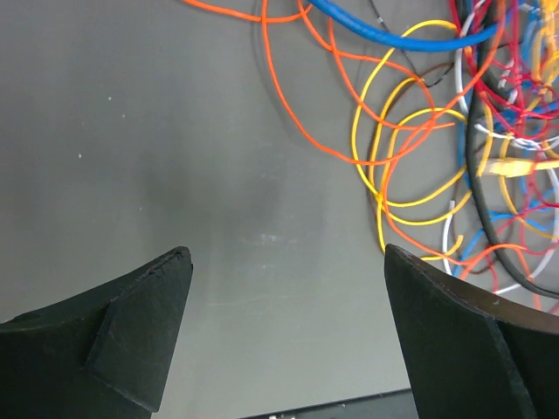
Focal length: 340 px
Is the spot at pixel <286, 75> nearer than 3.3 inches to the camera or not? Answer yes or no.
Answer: No.
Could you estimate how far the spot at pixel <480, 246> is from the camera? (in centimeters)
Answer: I'd estimate 27.2 centimeters.
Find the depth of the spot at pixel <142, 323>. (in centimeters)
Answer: 10.1 centimeters from the camera.
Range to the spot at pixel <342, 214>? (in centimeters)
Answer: Somewhere near 21.2 centimeters.
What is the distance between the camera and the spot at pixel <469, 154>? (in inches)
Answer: The camera is 9.2 inches from the spot at pixel <469, 154>.
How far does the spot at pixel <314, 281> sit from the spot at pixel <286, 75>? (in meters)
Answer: It's about 0.122 meters.
